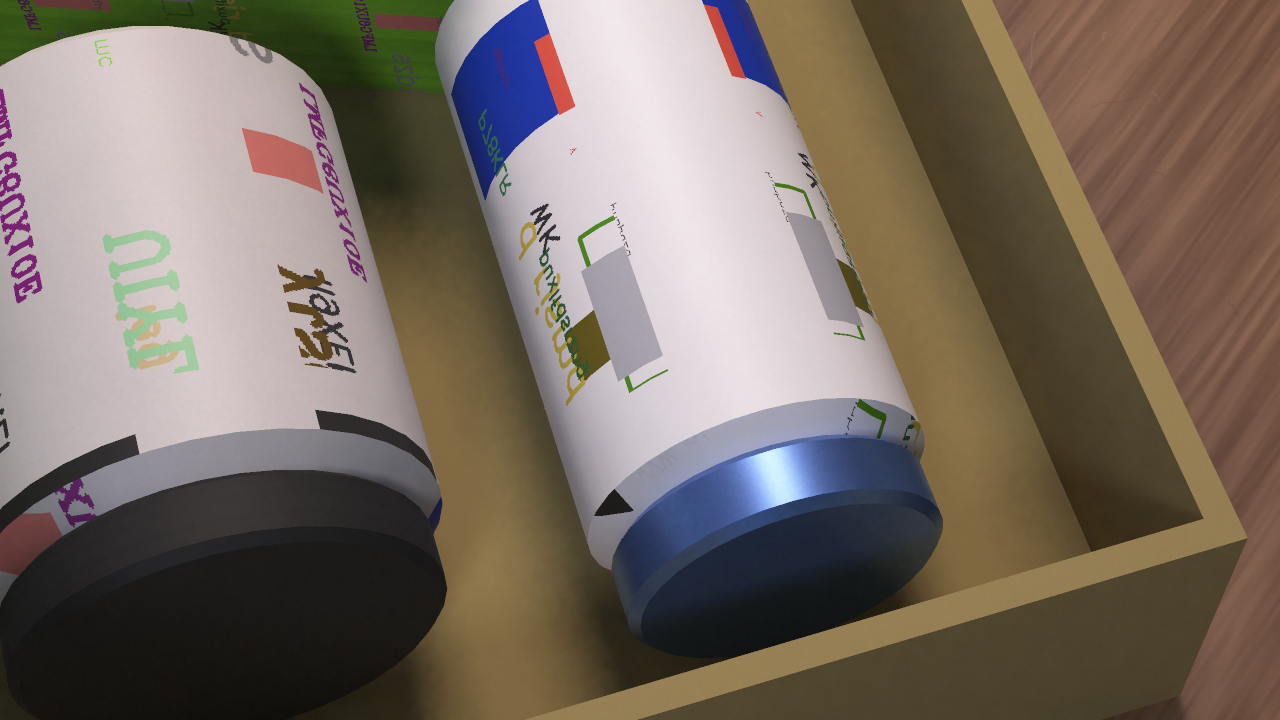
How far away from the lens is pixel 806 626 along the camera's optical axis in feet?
1.538

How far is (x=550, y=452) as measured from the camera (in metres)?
0.503

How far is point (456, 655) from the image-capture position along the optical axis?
1.578ft

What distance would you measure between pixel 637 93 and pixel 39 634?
0.156 metres

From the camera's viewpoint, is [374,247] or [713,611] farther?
[374,247]

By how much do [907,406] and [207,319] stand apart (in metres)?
0.133

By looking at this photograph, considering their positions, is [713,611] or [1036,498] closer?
[713,611]

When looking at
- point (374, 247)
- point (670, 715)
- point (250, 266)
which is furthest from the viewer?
point (374, 247)

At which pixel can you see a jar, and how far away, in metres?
[689,317], 0.439 metres

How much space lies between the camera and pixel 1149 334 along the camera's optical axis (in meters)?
0.429

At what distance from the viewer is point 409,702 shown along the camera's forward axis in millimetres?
476

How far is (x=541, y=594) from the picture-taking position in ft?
1.597

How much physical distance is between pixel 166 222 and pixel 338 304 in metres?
0.035

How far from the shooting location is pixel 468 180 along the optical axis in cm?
53.9

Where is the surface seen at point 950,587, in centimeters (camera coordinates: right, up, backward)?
(6.4, -4.7, -48.4)

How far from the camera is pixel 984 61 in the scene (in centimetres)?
46.5

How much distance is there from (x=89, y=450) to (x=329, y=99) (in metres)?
0.165

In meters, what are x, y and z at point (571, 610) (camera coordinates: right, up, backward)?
(-0.014, -0.052, -0.485)
